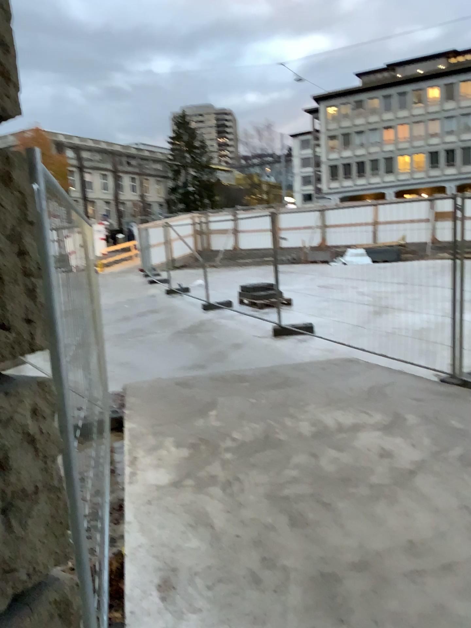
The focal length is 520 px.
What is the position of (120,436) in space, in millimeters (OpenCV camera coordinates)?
(-937, 1063, 4270)

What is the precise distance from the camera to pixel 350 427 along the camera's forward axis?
402 centimetres

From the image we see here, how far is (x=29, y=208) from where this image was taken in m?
1.12

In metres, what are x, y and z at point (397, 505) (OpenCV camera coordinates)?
(0.87, 1.06, 2.77)

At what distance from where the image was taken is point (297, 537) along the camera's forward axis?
2.51 meters

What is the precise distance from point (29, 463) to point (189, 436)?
2999 millimetres

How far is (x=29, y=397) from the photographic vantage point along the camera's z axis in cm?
113

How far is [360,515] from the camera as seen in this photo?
2.69 meters

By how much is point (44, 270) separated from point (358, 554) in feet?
6.29

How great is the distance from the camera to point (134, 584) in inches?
87.9

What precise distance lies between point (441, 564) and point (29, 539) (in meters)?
1.81

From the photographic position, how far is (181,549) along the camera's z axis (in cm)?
246

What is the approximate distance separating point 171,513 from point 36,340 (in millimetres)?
1989

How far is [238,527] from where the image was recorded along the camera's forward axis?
103 inches

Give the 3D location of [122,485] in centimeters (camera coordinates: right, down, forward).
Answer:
(-71, 113, 330)

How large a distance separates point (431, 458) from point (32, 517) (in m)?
2.82

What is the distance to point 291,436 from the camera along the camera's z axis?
3.90m
